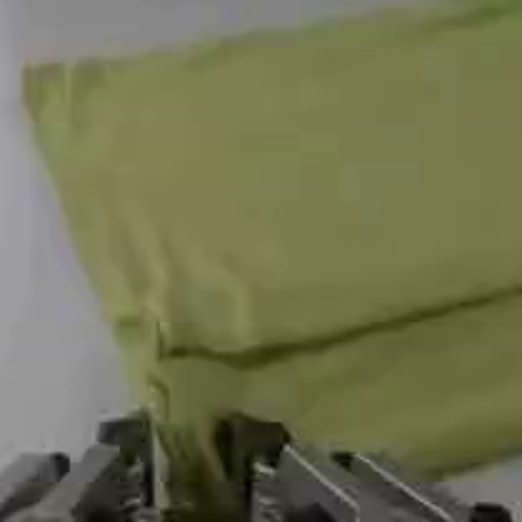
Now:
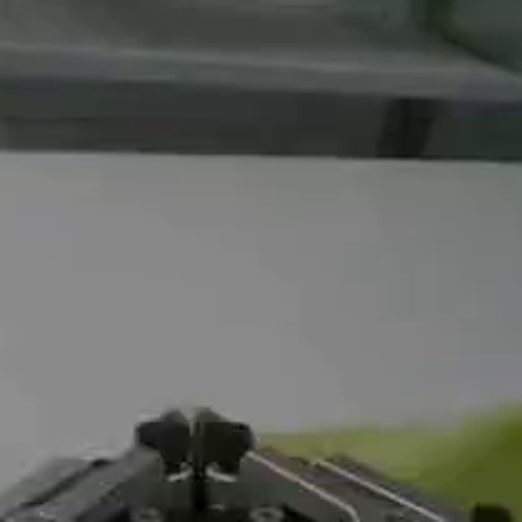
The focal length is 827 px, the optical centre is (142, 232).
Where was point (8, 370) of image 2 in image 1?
[6, 79]
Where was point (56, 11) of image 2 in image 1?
out of view
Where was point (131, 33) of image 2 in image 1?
out of view
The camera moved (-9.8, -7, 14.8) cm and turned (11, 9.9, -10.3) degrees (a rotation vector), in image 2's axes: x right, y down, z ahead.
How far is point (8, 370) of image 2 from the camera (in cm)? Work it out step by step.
Match in image 1: (6, 79)
Lens distortion: small
Corrected for the turn = (6, 79) rotated by (-11, -9.9, 10.3) degrees = (-125, 201)
Shift in y = 201 − 370 = -169 px
Pixels from centre = 201 − 232 = -31 px
Depth = (focal length × move down − pixels from centre × move ahead) / shift = (827 × (-7) − (-31) × 14.8) / (-169) = (-5789 − (-458.8)) / (-169) = -5330.2 / (-169) = 31.5 cm
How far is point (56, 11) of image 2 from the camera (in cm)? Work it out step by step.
Match in image 1: out of view, so can't triangulate
Depth by eye ≈ 121.8 cm
